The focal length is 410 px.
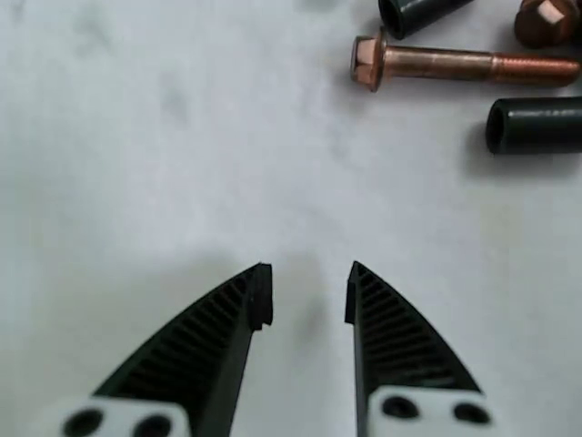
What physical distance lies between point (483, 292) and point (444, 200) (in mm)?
32

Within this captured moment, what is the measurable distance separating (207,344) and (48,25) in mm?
149

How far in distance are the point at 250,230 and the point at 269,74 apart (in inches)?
2.29

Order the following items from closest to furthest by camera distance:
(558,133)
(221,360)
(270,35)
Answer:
(221,360) → (558,133) → (270,35)

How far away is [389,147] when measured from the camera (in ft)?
0.47

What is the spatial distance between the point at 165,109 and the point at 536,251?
0.14 meters

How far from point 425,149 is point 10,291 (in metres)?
0.16

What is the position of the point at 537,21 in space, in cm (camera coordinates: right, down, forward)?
(7.9, -6.3, 13.1)

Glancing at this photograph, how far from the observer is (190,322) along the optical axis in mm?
103

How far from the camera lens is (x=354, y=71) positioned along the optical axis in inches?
5.44

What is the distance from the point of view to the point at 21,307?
14.9cm

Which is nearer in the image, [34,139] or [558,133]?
[558,133]

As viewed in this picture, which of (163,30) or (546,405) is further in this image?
(163,30)

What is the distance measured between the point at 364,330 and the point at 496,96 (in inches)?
3.80

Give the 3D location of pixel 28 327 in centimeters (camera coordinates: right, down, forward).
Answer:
(-9.4, 3.9, 14.8)

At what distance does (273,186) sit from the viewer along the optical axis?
0.478ft

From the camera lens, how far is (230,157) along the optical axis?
14.9 centimetres

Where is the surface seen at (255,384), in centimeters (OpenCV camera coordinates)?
(-1.2, 5.6, 13.7)

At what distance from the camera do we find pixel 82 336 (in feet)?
0.48

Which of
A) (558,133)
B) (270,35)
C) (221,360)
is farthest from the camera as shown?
(270,35)

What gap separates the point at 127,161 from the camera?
0.15 m

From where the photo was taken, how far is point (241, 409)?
136 millimetres

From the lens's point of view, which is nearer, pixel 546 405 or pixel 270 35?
pixel 546 405
